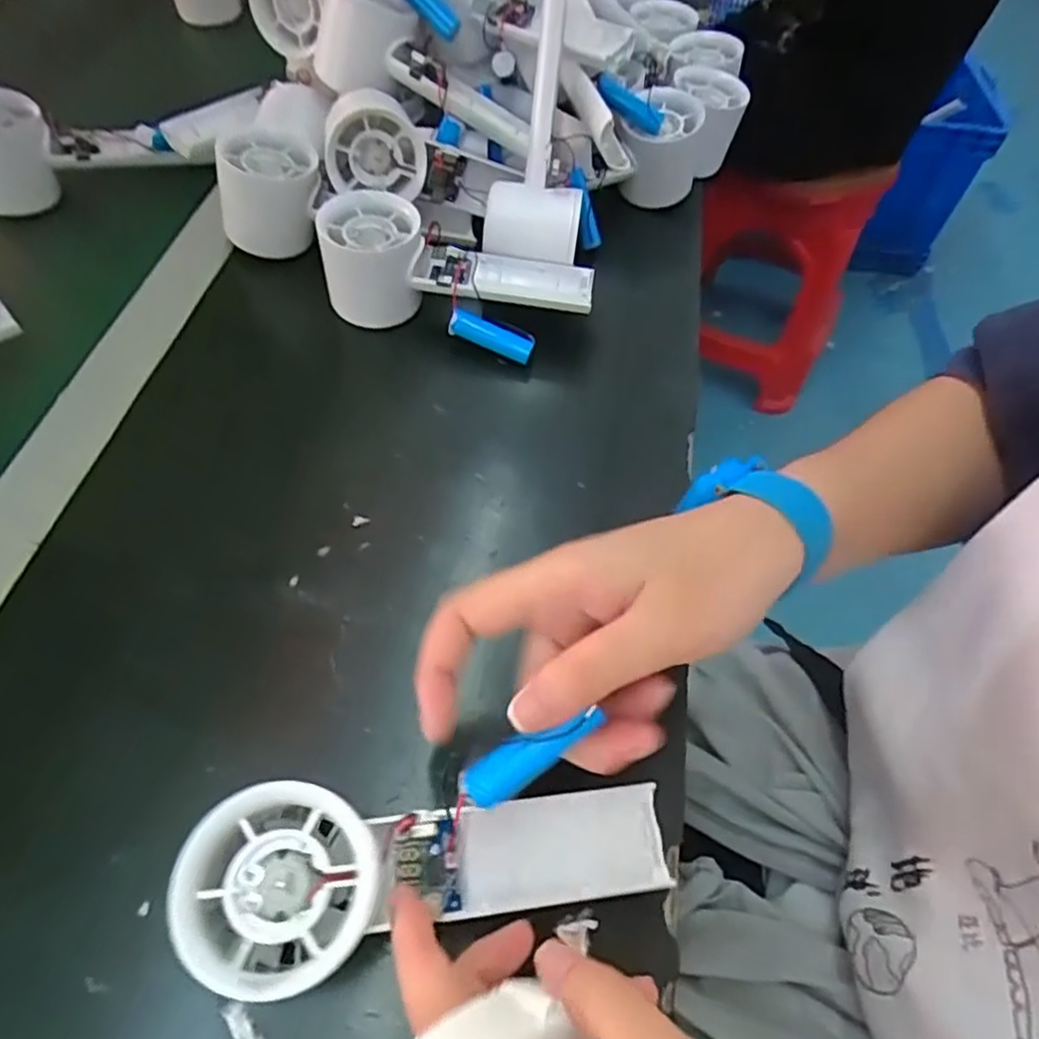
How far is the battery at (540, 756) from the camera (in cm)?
22.4
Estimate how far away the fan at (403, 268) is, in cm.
40.9
